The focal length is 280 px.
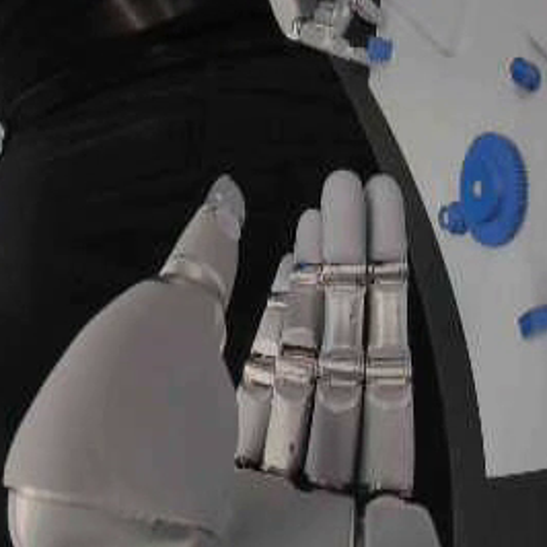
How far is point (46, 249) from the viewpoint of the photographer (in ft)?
2.333

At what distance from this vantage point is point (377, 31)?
28.9 cm

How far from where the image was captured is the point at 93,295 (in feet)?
2.128

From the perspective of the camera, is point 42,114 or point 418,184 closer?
point 418,184

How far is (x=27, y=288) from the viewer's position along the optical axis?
645mm

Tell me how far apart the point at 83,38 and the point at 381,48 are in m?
1.391

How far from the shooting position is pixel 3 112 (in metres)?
0.950

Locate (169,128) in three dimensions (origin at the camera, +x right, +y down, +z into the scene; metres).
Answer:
(-0.364, -0.440, 0.940)

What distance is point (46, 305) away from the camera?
62.6 centimetres

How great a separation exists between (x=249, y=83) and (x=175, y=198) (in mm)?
548

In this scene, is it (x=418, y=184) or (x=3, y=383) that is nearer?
(x=418, y=184)

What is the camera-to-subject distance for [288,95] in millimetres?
1011

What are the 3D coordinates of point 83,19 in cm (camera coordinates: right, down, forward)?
(-80.2, -99.0, 89.8)

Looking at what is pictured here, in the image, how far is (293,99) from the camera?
0.997 m

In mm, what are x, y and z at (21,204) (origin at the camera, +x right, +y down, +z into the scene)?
(-989, -258, 805)

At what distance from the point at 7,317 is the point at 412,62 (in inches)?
41.81

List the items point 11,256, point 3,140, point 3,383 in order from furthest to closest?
point 3,140, point 11,256, point 3,383

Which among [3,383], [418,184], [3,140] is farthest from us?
[3,140]

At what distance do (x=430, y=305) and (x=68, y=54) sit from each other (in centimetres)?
160.8

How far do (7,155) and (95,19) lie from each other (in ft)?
2.411

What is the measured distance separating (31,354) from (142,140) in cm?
71.1

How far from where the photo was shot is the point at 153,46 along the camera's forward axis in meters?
1.086

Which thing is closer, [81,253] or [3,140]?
[81,253]
